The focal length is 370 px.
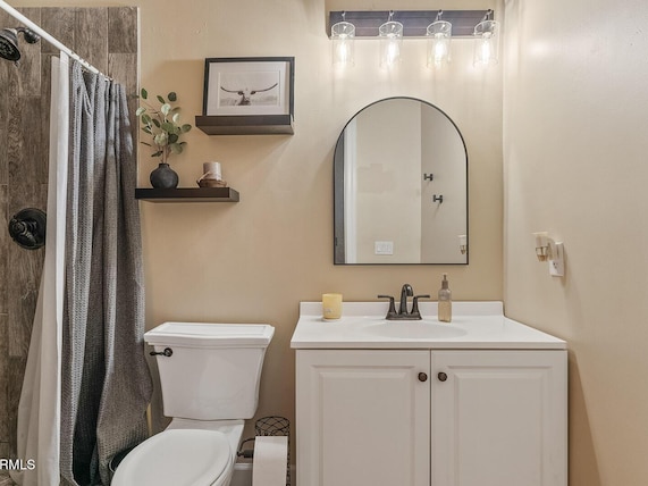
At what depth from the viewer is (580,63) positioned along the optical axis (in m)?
1.25

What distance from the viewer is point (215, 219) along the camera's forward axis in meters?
1.85

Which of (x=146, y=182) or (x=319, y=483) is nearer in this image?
(x=319, y=483)

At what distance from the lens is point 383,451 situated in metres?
1.32

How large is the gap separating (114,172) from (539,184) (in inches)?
70.9

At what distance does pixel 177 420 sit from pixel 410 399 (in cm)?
100

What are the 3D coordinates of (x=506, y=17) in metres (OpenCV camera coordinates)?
(0.88, -1.08, 1.81)

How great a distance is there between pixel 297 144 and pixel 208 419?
132 centimetres

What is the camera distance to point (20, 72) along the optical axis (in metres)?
1.74

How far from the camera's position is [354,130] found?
183 cm

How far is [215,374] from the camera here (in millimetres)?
1584

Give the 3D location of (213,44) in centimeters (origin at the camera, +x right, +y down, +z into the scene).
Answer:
(-55, -98, 185)

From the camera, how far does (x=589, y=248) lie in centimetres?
122

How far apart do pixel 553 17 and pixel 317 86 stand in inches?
39.1

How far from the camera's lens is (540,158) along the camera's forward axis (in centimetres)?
151

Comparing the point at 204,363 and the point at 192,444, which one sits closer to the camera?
the point at 192,444

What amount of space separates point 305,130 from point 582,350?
145 cm

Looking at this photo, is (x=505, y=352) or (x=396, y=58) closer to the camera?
(x=505, y=352)

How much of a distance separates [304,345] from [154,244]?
100 cm

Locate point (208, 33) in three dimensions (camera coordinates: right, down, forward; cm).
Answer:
(-57, -104, 184)

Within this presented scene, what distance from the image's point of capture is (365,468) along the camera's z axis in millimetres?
1313
